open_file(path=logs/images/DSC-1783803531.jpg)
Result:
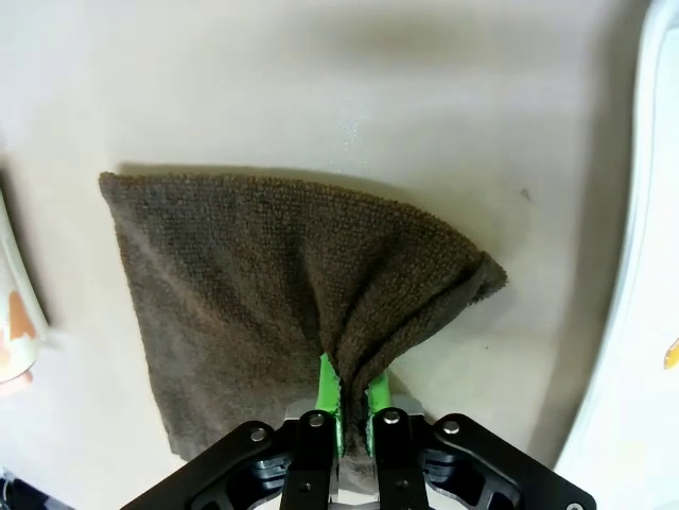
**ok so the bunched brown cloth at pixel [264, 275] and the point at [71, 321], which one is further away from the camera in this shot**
The point at [71, 321]

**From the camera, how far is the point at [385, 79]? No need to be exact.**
5 inches

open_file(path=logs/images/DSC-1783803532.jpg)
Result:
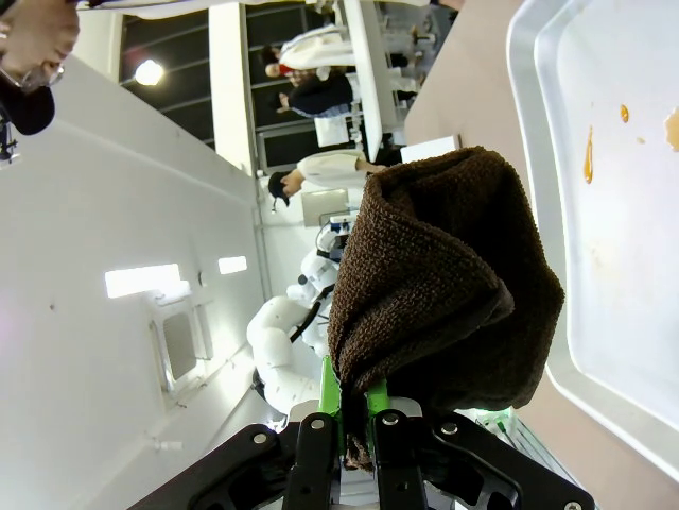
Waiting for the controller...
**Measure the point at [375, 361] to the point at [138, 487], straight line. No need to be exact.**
104 inches

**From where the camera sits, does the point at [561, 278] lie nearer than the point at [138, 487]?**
Yes

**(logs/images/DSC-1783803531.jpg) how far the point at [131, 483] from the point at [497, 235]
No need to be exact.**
14 inches

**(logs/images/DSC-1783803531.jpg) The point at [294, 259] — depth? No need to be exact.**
5 inches

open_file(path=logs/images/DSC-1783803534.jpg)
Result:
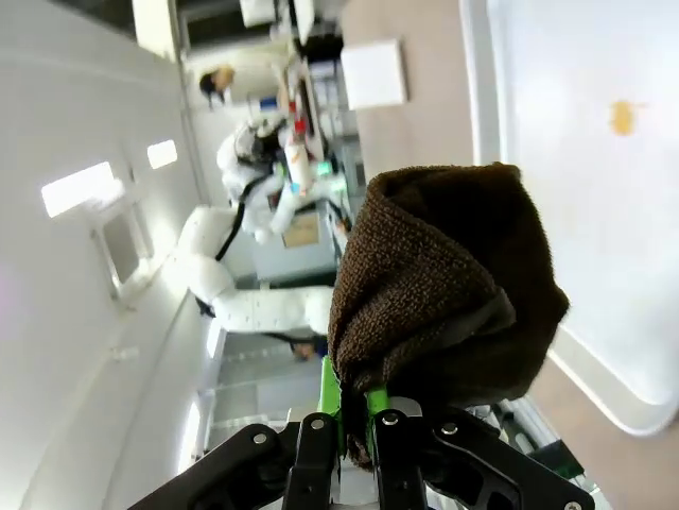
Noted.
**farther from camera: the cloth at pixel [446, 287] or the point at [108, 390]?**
The point at [108, 390]

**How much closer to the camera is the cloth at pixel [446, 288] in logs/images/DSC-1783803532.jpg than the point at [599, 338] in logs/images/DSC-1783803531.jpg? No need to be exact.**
1 inch

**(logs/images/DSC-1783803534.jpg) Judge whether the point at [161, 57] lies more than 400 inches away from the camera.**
No

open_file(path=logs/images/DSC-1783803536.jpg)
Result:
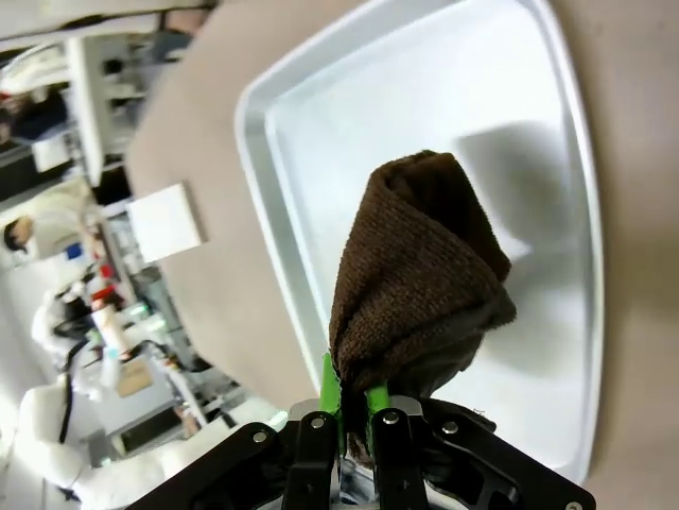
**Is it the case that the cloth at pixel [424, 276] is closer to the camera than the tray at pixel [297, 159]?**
Yes

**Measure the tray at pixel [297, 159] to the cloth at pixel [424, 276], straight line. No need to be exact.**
10 inches

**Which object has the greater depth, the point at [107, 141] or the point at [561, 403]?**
The point at [107, 141]

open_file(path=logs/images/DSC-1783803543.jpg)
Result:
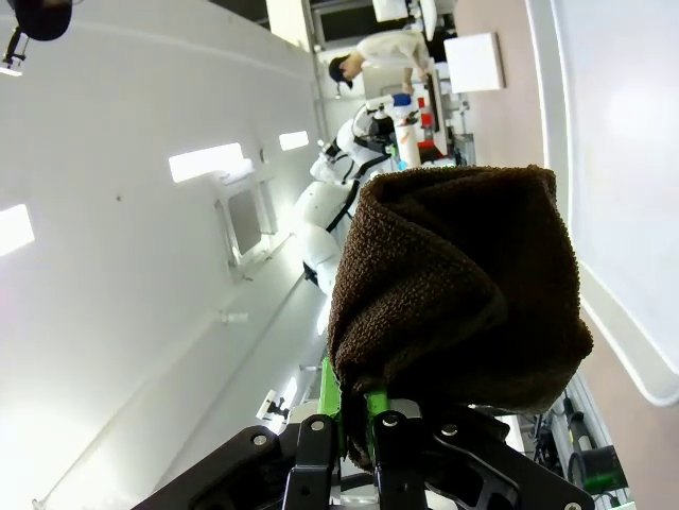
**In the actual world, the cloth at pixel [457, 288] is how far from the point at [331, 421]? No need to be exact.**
2 inches

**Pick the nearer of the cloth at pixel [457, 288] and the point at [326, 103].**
The cloth at pixel [457, 288]

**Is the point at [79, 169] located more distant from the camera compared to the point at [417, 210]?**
Yes

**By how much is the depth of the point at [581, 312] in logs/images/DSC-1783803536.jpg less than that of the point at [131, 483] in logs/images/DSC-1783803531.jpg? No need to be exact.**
3 inches

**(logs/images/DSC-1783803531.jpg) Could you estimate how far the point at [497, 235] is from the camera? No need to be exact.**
5 inches

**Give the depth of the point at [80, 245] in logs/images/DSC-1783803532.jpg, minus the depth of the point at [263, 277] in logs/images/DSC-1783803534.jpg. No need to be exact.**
-155 inches

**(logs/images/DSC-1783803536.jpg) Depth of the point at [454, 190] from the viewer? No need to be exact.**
5 inches

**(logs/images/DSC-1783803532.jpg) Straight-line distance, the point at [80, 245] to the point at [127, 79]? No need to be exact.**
152 inches

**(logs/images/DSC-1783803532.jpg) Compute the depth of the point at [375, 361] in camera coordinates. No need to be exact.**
5 inches

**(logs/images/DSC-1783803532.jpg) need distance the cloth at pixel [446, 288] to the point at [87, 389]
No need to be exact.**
91 inches

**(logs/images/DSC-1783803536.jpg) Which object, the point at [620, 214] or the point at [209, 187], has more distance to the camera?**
The point at [209, 187]

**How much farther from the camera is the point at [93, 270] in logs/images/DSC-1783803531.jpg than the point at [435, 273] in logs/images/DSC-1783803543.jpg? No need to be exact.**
2 inches

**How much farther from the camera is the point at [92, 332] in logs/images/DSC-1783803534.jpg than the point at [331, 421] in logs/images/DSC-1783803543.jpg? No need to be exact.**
83 inches

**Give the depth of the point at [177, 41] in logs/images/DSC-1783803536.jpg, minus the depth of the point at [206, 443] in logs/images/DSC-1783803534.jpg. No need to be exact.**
-59 inches

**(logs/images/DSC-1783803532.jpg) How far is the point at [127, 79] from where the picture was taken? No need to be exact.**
178 inches

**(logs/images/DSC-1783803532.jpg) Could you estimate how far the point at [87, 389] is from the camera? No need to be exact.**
70 inches

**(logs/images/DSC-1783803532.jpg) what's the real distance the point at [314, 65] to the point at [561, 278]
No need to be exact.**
143 inches

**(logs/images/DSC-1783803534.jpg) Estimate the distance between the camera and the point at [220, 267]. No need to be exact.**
41 inches

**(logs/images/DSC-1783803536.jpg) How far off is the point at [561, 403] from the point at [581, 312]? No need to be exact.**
3 inches

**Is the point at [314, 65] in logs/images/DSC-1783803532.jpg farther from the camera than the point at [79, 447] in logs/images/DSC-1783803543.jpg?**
Yes

